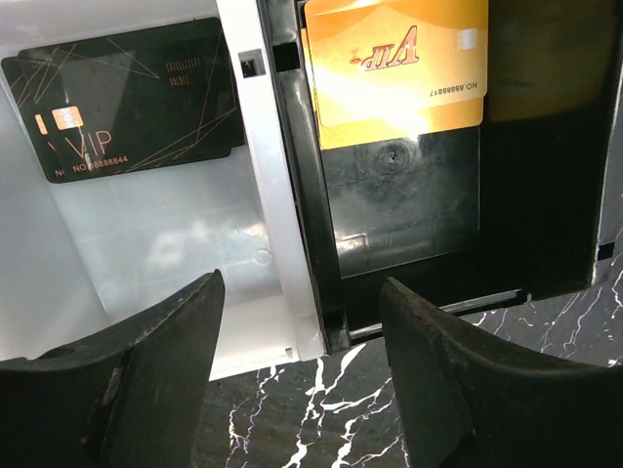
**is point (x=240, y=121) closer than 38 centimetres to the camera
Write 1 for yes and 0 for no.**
1

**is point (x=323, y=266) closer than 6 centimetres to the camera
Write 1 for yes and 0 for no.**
0

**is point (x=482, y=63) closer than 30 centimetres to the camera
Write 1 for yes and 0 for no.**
1

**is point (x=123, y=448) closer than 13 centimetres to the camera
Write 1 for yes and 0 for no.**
1

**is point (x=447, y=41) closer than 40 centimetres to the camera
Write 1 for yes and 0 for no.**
1

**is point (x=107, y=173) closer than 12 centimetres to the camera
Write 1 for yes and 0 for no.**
0

